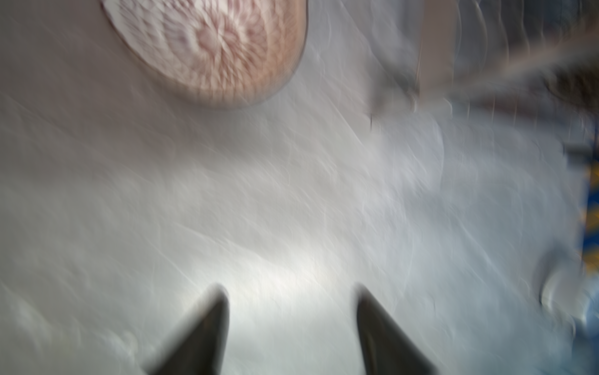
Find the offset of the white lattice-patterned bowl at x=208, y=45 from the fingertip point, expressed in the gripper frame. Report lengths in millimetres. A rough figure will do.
65 mm to the left; 105 mm up; 128 mm forward
